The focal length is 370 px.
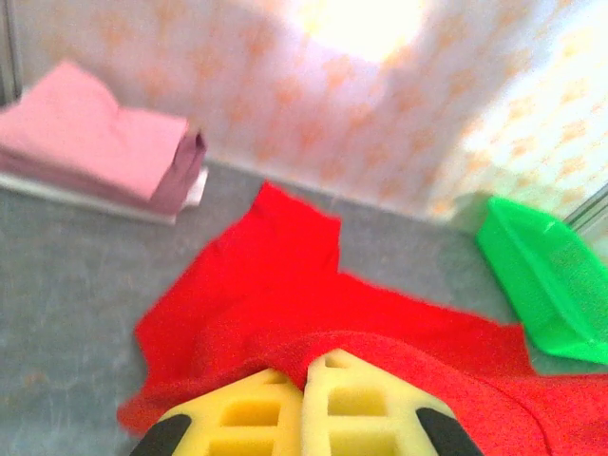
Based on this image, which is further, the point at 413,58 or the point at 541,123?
the point at 541,123

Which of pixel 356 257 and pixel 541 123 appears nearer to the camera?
pixel 356 257

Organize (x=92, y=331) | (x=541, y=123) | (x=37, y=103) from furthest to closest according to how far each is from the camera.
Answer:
(x=541, y=123) → (x=37, y=103) → (x=92, y=331)

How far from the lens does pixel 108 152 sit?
0.512 m

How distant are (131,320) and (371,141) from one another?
528mm

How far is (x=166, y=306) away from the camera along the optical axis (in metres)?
0.453

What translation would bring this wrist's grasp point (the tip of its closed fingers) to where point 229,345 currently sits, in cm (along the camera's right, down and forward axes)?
(-8.0, 9.6, 32.5)

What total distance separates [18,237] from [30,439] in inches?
9.34

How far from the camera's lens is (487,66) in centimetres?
64.2

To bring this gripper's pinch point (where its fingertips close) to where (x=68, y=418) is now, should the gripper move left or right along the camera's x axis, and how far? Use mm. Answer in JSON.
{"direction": "left", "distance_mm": 214}

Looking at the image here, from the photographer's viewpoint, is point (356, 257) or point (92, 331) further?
point (356, 257)

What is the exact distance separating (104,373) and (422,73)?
644mm

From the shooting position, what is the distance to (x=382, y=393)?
69 millimetres

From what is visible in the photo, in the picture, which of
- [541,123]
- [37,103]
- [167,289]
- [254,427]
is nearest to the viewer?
[254,427]

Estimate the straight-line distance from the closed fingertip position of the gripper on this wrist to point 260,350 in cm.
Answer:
35.3

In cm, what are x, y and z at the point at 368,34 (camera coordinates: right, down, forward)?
(11.0, -31.1, 59.4)

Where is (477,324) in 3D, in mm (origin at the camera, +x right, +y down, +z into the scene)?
(307, 165, 640)

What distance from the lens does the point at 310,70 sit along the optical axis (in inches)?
24.71

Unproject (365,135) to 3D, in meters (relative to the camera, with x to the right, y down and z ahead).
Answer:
(0.127, -0.180, 0.719)

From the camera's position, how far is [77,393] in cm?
35.8

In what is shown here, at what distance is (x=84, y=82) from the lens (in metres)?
0.567

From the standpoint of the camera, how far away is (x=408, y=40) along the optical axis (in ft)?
1.983

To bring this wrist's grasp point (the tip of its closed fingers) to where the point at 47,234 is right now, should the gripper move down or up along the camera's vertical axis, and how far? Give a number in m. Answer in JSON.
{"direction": "up", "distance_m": 0.028}

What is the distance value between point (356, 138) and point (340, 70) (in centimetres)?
13.7

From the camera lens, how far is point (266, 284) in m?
0.533

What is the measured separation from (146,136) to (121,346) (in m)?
0.317

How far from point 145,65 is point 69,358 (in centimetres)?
45.8
